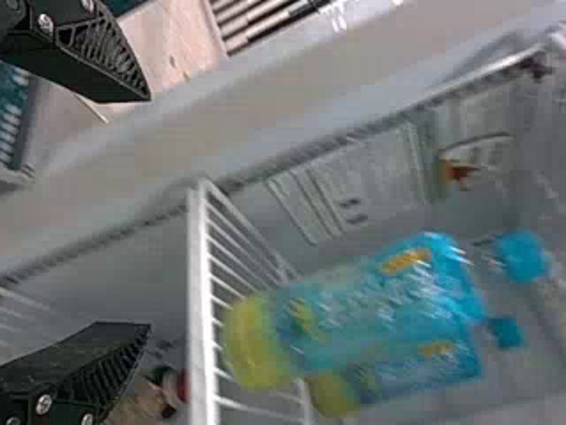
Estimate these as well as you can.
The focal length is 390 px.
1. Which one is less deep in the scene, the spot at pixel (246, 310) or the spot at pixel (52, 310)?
spot at pixel (246, 310)
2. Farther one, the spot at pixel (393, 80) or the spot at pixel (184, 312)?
spot at pixel (184, 312)
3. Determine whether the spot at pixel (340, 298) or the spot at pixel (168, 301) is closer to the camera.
spot at pixel (340, 298)
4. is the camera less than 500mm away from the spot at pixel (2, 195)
yes
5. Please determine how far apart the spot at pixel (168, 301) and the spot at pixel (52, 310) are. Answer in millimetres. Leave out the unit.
141
